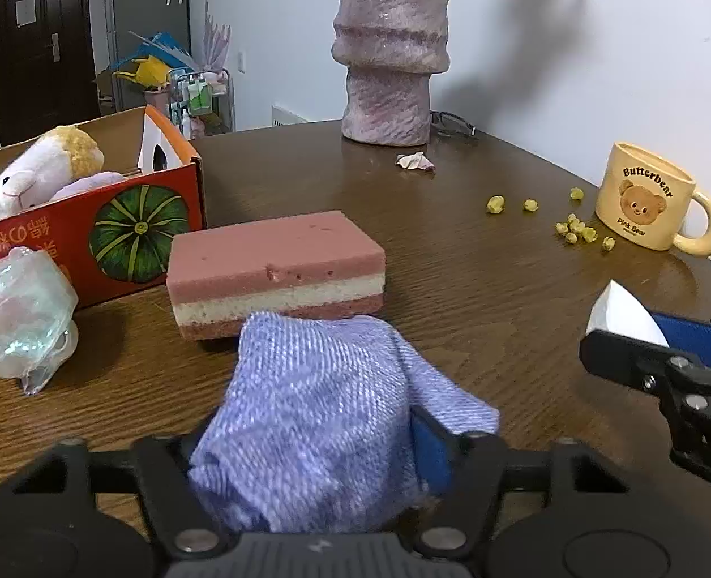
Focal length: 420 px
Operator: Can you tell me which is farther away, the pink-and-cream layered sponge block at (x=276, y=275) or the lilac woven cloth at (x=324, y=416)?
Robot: The pink-and-cream layered sponge block, by depth.
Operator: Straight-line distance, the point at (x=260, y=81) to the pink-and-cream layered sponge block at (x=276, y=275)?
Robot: That's roughly 151.8 cm.
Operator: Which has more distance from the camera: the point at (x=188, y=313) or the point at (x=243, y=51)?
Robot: The point at (x=243, y=51).
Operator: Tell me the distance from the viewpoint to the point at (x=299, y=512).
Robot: It's roughly 8.3 cm from the lens.
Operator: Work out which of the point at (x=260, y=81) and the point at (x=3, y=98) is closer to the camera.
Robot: It's the point at (x=260, y=81).
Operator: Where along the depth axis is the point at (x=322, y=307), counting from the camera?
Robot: I'd estimate 19.6 cm.
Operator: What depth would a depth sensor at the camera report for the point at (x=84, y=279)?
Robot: Depth: 20.3 cm.
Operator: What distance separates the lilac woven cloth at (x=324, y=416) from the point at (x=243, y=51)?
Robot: The distance is about 178.9 cm.
